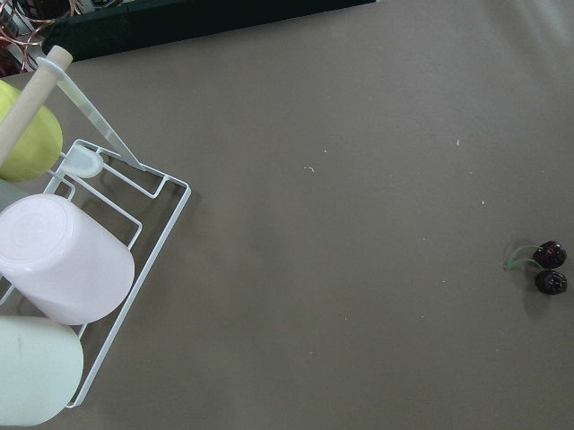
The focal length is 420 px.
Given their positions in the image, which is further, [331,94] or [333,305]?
[331,94]

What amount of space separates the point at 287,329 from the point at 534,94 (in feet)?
1.267

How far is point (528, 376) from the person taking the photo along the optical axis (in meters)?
0.391

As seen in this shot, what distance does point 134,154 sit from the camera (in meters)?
0.445

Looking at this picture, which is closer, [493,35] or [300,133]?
[300,133]

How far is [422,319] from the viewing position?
0.403 meters

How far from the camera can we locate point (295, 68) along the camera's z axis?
48.0cm

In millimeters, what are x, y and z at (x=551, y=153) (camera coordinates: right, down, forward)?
(290, -70, 458)

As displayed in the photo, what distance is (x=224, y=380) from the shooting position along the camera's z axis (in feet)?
1.256

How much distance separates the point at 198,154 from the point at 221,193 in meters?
0.051

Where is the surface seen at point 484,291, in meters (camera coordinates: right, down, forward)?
(0.195, 0.074, 0.413)

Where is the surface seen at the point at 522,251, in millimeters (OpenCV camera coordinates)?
(240, 35, 425)

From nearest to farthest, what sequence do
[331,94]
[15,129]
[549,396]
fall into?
[15,129], [549,396], [331,94]

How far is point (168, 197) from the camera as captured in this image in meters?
0.431

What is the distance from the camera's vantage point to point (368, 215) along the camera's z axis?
16.99 inches

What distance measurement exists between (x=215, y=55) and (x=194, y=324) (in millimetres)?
301

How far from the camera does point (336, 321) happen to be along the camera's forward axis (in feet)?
1.315

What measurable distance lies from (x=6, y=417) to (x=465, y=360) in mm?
369

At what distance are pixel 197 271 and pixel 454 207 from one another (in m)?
0.272

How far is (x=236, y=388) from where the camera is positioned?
1.251 feet

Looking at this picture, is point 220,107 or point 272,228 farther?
point 220,107

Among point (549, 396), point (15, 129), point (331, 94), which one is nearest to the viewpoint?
point (15, 129)

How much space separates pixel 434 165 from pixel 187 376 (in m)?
0.329
